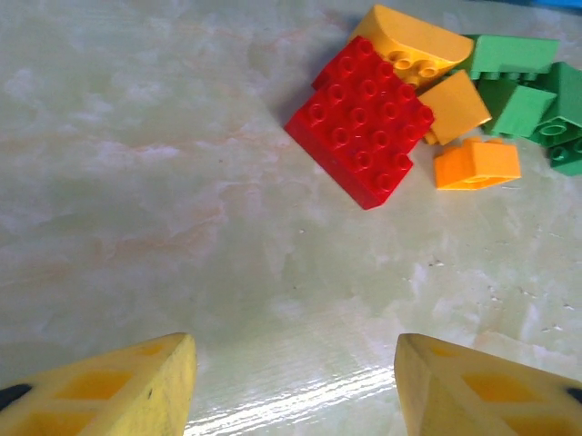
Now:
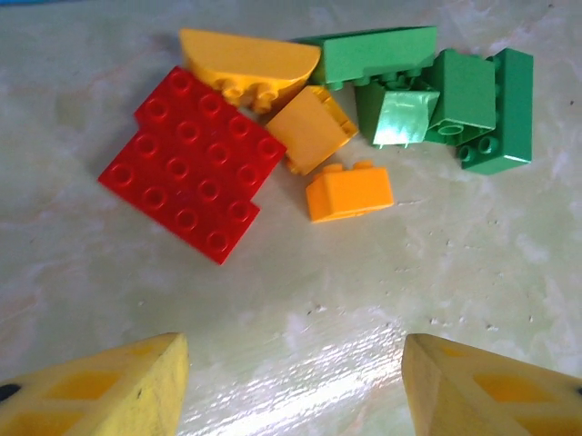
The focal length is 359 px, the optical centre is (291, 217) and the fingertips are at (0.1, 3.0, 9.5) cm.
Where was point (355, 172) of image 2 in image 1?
[493, 144]
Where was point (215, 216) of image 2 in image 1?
[383, 161]
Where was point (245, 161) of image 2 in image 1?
[409, 121]
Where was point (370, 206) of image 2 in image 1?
[503, 175]
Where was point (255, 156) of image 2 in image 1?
[415, 119]
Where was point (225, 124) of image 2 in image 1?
[395, 89]
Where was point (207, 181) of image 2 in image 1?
[381, 131]
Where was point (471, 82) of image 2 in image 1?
[580, 90]
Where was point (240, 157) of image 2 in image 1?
[405, 117]
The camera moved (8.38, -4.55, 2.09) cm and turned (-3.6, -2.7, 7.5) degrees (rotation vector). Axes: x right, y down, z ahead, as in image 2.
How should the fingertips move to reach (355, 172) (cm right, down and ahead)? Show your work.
Match in image 1: (493, 144)
Lens distortion: small
Without the rotation = (493, 144) rotated by (3.6, 2.7, -7.5) degrees = (506, 90)
Disparity in x = 506 - 355 = 151 px
Pixels from centre = 506 - 291 = 215 px
Depth = (focal length * move right - pixels from centre * move ahead) / disparity = (359 * 8.38 - 215 * 2.09) / 151 = (3008.42 - 449.35) / 151 = 2559.07 / 151 = 16.9 cm
Right of the camera = (x - centre x) * depth / focal length = (355 - 291) * 16.9 / 359 = 3.0 cm
Down from the camera = (y - centre y) * depth / focal length = (172 - 217) * 16.9 / 359 = -2.1 cm
From the fingertips = (right, down, depth) - fingertips = (3.0, -2.1, 16.9) - (0.1, 3.0, 9.5) = (2.9, -5.1, 7.4) cm
Between the fingers? no
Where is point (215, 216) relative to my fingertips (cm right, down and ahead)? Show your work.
Match in image 1: (383, 161)
Lens distortion: small
Without the rotation = (383, 161) rotated by (3.6, 2.7, -7.5) degrees = (393, 124)
Disparity in x = 393 - 215 = 178 px
Pixels from centre = 393 - 291 = 102 px
Depth = (focal length * move right - pixels from centre * move ahead) / disparity = (359 * 8.38 - 102 * 2.09) / 178 = (3008.42 - 213.18) / 178 = 2795.24 / 178 = 15.7 cm
Right of the camera = (x - centre x) * depth / focal length = (215 - 291) * 15.7 / 359 = -3.3 cm
Down from the camera = (y - centre y) * depth / focal length = (216 - 217) * 15.7 / 359 = 0.0 cm
From the fingertips = (right, down, depth) - fingertips = (-3.3, 0.0, 15.7) - (0.1, 3.0, 9.5) = (-3.4, -3.0, 6.2) cm
Between the fingers? no
